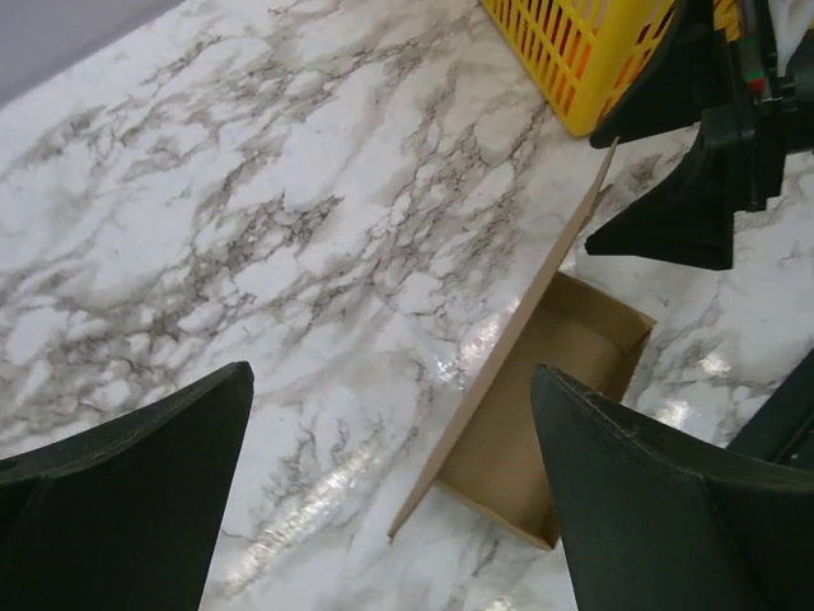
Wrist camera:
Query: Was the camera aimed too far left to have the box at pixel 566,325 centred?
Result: yes
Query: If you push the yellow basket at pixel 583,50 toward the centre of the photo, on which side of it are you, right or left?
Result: right
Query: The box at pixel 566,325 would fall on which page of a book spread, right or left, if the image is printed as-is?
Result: right
